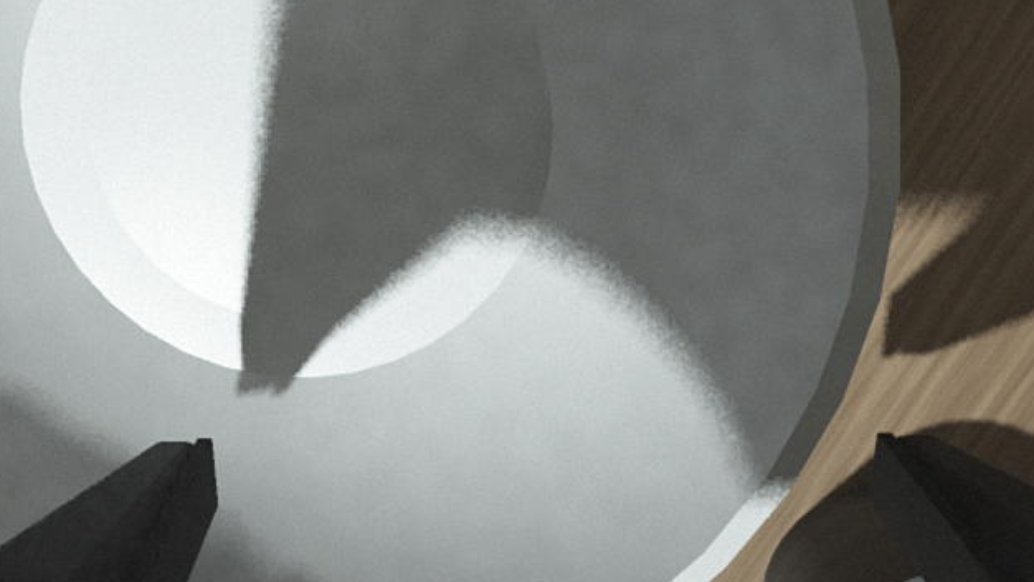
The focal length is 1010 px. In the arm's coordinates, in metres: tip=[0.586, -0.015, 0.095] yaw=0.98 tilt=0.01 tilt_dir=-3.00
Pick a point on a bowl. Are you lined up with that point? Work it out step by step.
Bowl: pixel (377, 194)
Going straight down, the gripper lands at: (544, 460)
Gap right in the image ≈ -0.021 m
Gap up in the image ≈ 0.030 m
Image right, in the arm's axes = (cos(yaw), sin(yaw)) = (cos(0.98), sin(0.98)) = (0.557, 0.830)
Image up, in the arm's axes = (-sin(yaw), cos(yaw)) = (-0.830, 0.557)
Move = gap right × image right + gap up × image up = -0.021 × (0.557, 0.830) + 0.030 × (-0.830, 0.557) = (-0.037, -0.001) m
Target = tip + move = (0.586, -0.015) + (-0.037, -0.001) = (0.549, -0.016) m
Length of the move = √((-0.037)² + (-0.001)²) = 0.037 m
Lined up (within 0.02 m)? 0.037 ≥ 0.02, so no
